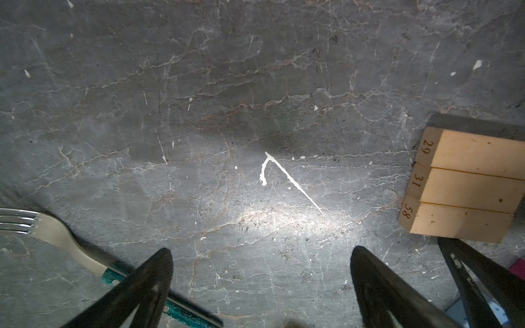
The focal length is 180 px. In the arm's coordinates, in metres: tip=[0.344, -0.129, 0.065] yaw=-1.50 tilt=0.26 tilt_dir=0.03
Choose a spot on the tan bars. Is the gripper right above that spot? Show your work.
Tan bars: at (465, 184)
Going straight down, the gripper lands at: (259, 207)
Gap right in the picture ≈ 0.147 m
Gap up in the picture ≈ 0.023 m
Picture right, in the arm's axes = (cos(yaw), sin(yaw)) = (cos(-1.50), sin(-1.50)) = (0.071, -0.997)
Picture up, in the arm's axes = (-sin(yaw), cos(yaw)) = (0.997, 0.071)
Move = gap right · picture right + gap up · picture up = 0.147 · (0.071, -0.997) + 0.023 · (0.997, 0.071) = (0.033, -0.145) m
Target = tip + move = (0.344, -0.129) + (0.033, -0.145) = (0.377, -0.274) m
Length of the move = √(0.033² + (-0.145)²) = 0.149 m
Lined up (within 0.02 m)? 0.149 ≥ 0.02, so no
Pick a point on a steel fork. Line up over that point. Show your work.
Steel fork: at (57, 236)
Going straight down, the gripper lands at: (259, 207)
Gap right in the picture ≈ -0.164 m
Gap up in the picture ≈ -0.023 m
Picture right, in the arm's axes = (cos(yaw), sin(yaw)) = (cos(-1.50), sin(-1.50)) = (0.071, -0.997)
Picture up, in the arm's axes = (-sin(yaw), cos(yaw)) = (0.997, 0.071)
Move = gap right · picture right + gap up · picture up = -0.164 · (0.071, -0.997) + (-0.023) · (0.997, 0.071) = (-0.035, 0.162) m
Target = tip + move = (0.344, -0.129) + (-0.035, 0.162) = (0.309, 0.033) m
Length of the move = √((-0.035)² + 0.162²) = 0.166 m
Lined up before moving (within 0.02 m)? 0.166 ≥ 0.02, so no
